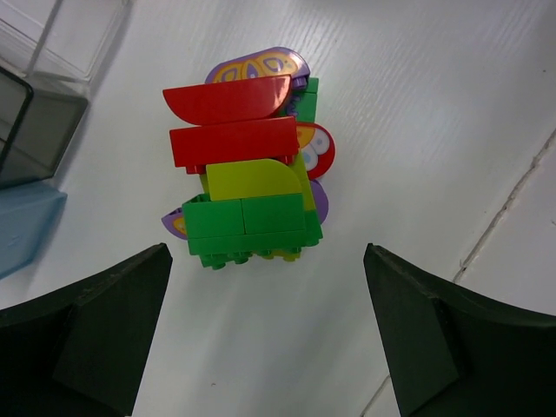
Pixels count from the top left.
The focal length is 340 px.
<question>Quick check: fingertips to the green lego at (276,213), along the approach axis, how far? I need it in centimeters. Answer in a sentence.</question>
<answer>Along the tool axis, the green lego at (276,213) sits beyond the tool tip by 2.9 cm.</answer>
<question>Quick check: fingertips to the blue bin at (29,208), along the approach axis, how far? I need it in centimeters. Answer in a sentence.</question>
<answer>Along the tool axis, the blue bin at (29,208) sits beyond the tool tip by 7.3 cm.</answer>
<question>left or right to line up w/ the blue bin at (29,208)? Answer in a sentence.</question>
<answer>Measured against the claw, the blue bin at (29,208) lies left.</answer>
